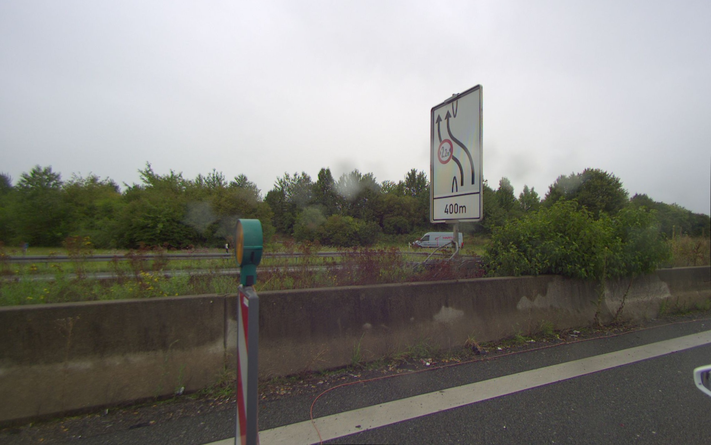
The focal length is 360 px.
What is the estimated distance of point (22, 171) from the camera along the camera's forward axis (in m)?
33.1

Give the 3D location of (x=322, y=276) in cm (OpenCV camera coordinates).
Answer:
(-52, 72, 541)

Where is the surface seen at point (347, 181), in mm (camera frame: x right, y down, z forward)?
(-1937, -7185, 62999)

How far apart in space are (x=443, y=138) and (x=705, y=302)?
629 centimetres

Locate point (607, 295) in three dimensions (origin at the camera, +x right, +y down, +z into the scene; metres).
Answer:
(4.24, 1.14, 6.20)

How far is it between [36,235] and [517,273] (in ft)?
150

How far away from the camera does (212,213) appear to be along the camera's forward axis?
3274cm

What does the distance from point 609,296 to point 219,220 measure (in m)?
31.1

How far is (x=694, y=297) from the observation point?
7206 millimetres

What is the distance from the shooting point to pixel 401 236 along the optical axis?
58.2 meters

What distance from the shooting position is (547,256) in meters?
5.51

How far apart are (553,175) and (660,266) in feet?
211

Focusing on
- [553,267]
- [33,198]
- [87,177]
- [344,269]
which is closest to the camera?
[344,269]

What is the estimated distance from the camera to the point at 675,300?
695 centimetres

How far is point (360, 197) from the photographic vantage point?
60.2 metres

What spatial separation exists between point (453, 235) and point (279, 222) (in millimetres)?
30786

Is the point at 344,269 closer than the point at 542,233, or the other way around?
the point at 344,269

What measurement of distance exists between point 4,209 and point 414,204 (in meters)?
51.1

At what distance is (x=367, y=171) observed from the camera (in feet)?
234

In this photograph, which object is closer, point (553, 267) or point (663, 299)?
point (553, 267)

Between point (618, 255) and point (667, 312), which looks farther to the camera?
point (667, 312)

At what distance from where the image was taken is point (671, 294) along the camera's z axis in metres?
7.00

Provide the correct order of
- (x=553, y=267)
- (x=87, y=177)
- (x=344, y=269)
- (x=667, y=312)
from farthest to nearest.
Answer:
1. (x=87, y=177)
2. (x=667, y=312)
3. (x=553, y=267)
4. (x=344, y=269)
